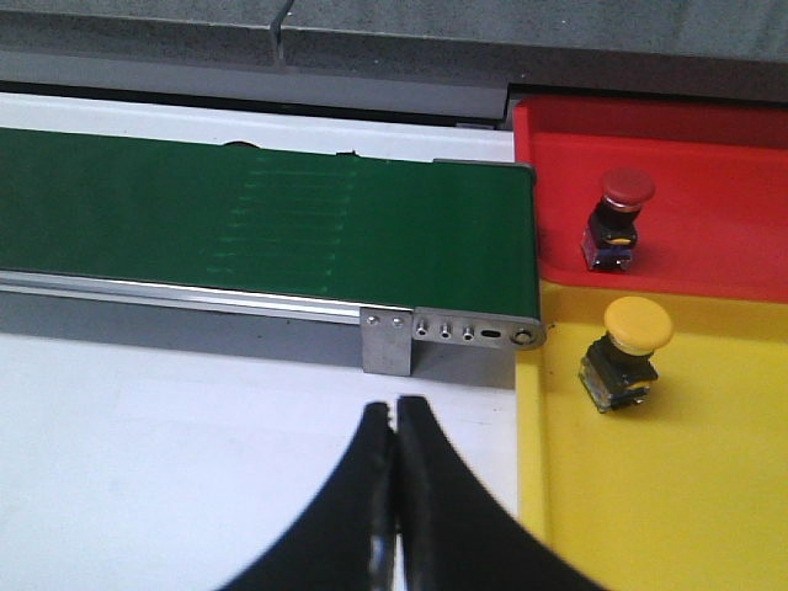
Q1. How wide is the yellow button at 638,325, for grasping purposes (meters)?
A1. I'd say 0.036 meters.

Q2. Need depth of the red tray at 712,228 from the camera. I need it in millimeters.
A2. Depth: 514 millimeters.

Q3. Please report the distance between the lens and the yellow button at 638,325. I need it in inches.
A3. The camera is 13.7 inches from the yellow button at 638,325.

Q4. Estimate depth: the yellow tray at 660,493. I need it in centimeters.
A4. 35.9 centimeters, roughly.

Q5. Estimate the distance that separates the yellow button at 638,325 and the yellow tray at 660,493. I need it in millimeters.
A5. Roughly 101 millimeters.

